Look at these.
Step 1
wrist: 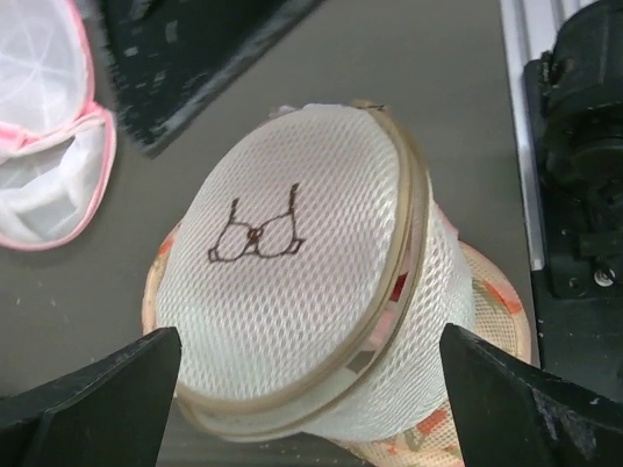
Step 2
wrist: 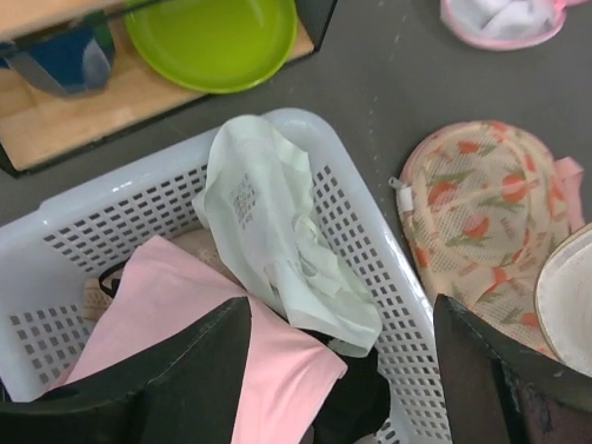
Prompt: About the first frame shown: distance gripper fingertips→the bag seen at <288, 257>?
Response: 5.8 cm.

